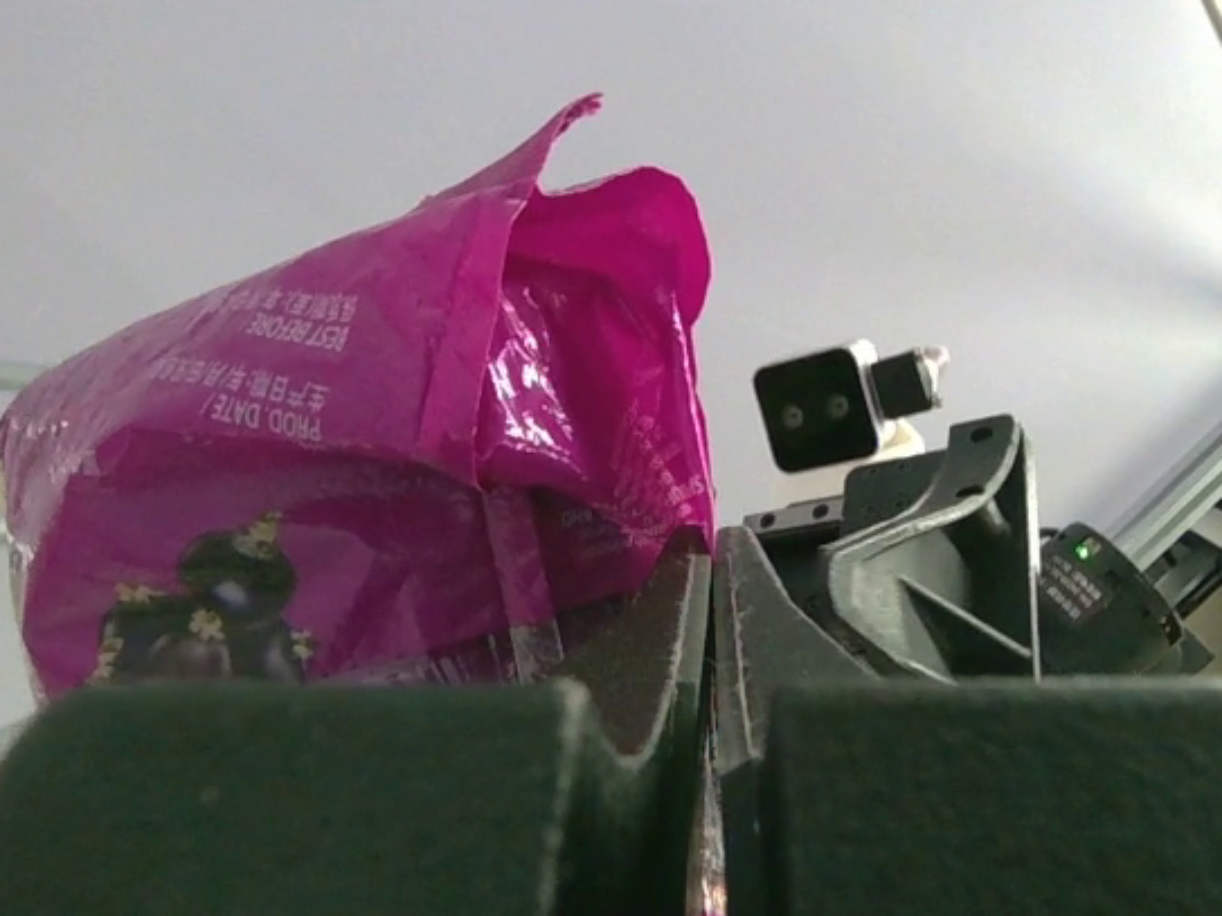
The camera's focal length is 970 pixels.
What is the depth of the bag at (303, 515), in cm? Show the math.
Physical size ≈ 10.9 cm
Endpoints: (31, 653), (694, 319)
Size in pixels = √((694 - 31)² + (653 - 319)²) = 742 px
Depth = focal length × physical size / size in pixels = 970 × 10.9 / 742 = 14.2 cm
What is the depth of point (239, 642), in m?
0.136
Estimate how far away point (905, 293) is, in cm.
65.5
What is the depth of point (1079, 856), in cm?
3.0
